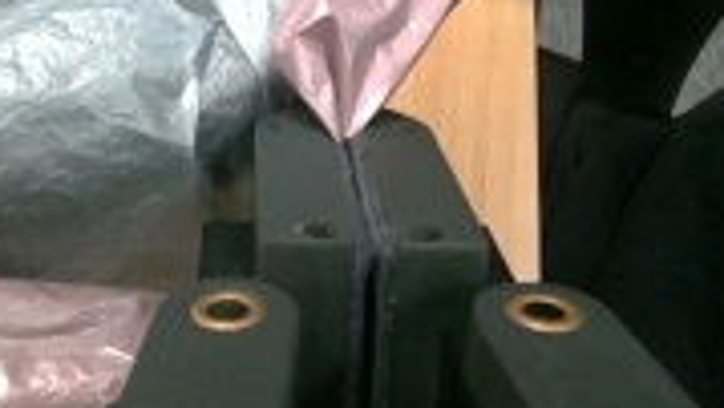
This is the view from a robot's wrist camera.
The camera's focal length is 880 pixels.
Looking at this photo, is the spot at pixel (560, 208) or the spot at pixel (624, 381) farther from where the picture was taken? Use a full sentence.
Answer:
Ranking the spot at pixel (560, 208) and the spot at pixel (624, 381) by depth, the farther comes out as the spot at pixel (560, 208).
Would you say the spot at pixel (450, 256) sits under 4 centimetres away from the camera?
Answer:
No.
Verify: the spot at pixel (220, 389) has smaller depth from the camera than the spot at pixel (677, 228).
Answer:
Yes.
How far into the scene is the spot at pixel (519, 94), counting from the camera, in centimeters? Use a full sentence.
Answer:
Relative to the camera, the spot at pixel (519, 94) sits at a depth of 43.9 centimetres.
